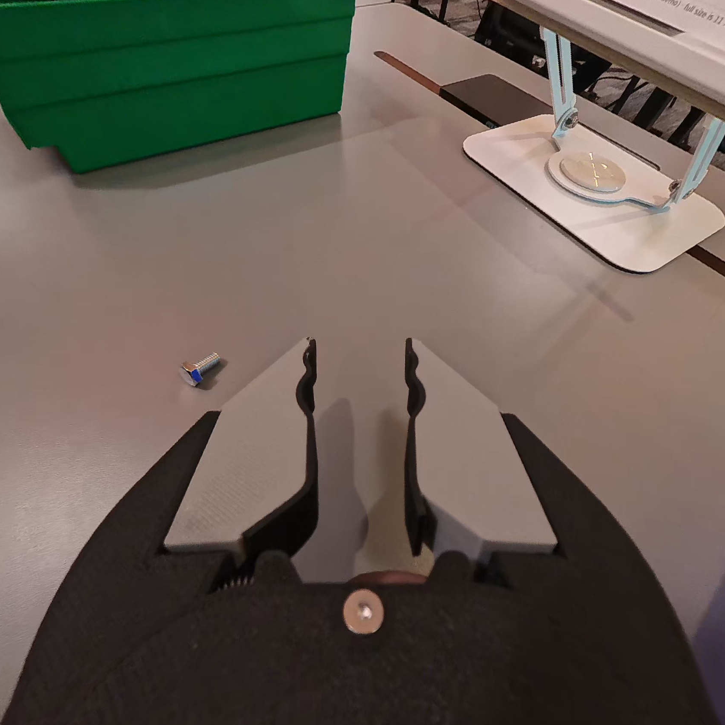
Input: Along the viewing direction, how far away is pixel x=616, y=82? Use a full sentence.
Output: Seen from the camera, pixel x=616, y=82 lies at a depth of 237.2 cm.
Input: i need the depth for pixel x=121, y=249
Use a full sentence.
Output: The depth of pixel x=121, y=249 is 25.5 cm.
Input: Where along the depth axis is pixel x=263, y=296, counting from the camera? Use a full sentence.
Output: The z-distance from the camera to pixel x=263, y=296 is 24.3 cm.
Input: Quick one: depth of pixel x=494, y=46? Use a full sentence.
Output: Pixel x=494, y=46 has a depth from the camera of 211.3 cm.
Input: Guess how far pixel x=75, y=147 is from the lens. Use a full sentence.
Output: Relative to the camera, pixel x=75, y=147 sits at a depth of 27.2 cm.
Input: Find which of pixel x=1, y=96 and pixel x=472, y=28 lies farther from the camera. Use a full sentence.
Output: Ranking pixel x=1, y=96 and pixel x=472, y=28 by depth, the farther comes out as pixel x=472, y=28.
